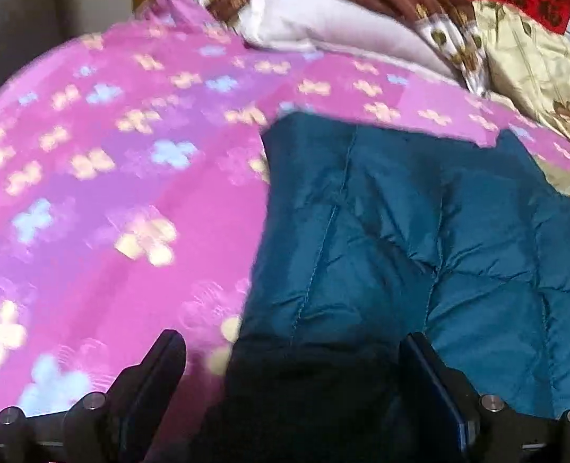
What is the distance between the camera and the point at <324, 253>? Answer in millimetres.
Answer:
Around 118mm.
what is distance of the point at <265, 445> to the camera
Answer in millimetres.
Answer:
The point at <265, 445> sits about 81mm away.
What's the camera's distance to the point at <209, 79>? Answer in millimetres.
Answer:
The point at <209, 79> sits about 362mm away.
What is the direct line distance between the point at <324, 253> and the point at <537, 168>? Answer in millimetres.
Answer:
That's roughly 265mm.
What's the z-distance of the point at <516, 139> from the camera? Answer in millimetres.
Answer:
Maybe 265mm.
